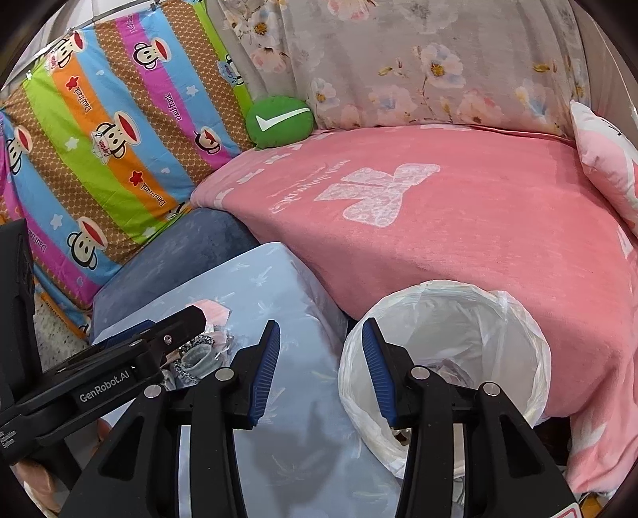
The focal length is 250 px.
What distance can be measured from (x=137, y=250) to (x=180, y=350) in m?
0.871

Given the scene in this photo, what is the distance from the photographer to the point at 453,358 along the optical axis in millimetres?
384

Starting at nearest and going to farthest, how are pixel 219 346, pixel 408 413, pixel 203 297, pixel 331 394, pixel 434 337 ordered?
pixel 408 413
pixel 331 394
pixel 219 346
pixel 434 337
pixel 203 297

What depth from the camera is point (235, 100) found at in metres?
1.005

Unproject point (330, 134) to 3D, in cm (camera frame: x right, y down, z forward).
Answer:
(4.7, -63.1, 104.0)

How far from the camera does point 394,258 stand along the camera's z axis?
1.219 feet

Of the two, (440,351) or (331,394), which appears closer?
(331,394)

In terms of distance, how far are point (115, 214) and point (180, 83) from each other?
0.655 metres

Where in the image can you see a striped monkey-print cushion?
(103, 159)

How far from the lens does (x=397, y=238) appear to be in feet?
1.228

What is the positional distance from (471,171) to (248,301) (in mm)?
545

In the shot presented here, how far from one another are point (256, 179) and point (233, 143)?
50.6 centimetres

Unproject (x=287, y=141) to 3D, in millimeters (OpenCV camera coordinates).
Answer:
(-165, -638, 1118)

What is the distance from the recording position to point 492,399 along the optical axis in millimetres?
60

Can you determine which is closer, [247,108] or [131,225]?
[131,225]

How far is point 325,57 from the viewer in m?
0.754

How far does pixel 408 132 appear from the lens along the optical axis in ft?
2.443

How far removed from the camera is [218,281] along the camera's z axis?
0.519 metres
